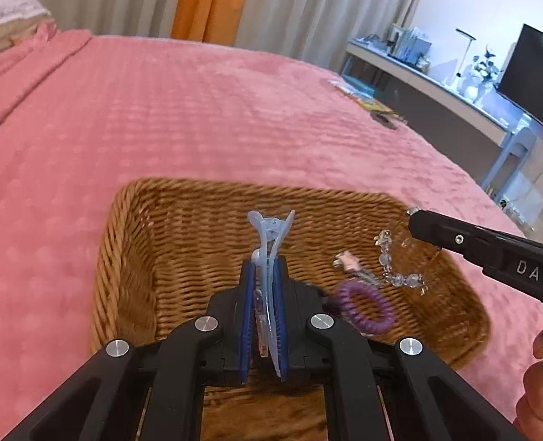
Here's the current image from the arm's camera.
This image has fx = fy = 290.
Of point [433, 236] and point [501, 262], which has the smaller depth? Tell me briefly.
Of point [433, 236] and point [501, 262], the lower depth value goes to point [501, 262].
Of point [68, 358] and point [51, 158], which has the smaller depth? Tell me briefly.
Of point [68, 358] and point [51, 158], the lower depth value goes to point [68, 358].
Of point [114, 30] and point [430, 66], which has the smaller depth? Tell me briefly.
Of point [114, 30] and point [430, 66], the lower depth value goes to point [114, 30].
Let me know the depth of point [268, 89]. Tell me briefly.
The distance between the lens and point [268, 89] is 68.3 centimeters.
